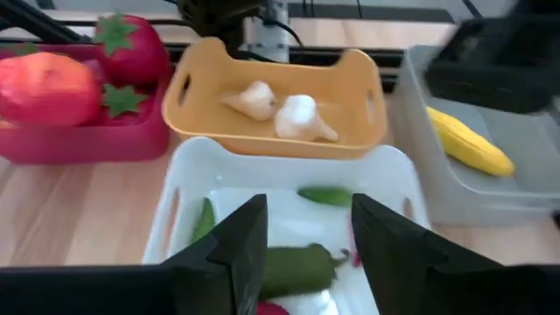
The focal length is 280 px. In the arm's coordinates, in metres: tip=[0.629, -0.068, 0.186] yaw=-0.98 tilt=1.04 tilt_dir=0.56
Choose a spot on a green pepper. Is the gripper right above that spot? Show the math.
Green pepper: pixel (297, 268)
Going straight down, the gripper lands at: (286, 306)
Gap right in the image ≈ 0.007 m
Gap up in the image ≈ 0.021 m
Image right, in the arm's axes = (cos(yaw), sin(yaw)) = (cos(-0.98), sin(-0.98)) = (0.557, -0.830)
Image up, in the arm's axes = (-sin(yaw), cos(yaw)) = (0.830, 0.557)
Move = gap right · image right + gap up · image up = 0.007 · (0.557, -0.830) + 0.021 · (0.830, 0.557) = (0.021, 0.006) m
Goal = tip + move = (0.629, -0.068) + (0.021, 0.006) = (0.650, -0.062) m
Length of the move = √(0.021² + 0.006²) = 0.022 m
Lined up (within 0.02 m)? 0.022 ≥ 0.02, so no
